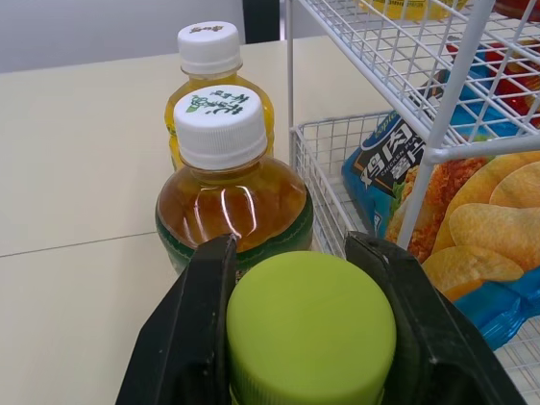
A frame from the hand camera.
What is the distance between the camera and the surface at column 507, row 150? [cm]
9.3

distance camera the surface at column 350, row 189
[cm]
28.7

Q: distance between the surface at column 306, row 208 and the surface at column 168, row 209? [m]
0.052

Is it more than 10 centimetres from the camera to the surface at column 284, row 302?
No

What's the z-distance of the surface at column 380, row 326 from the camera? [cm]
6.6

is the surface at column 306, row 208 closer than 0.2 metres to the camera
Yes

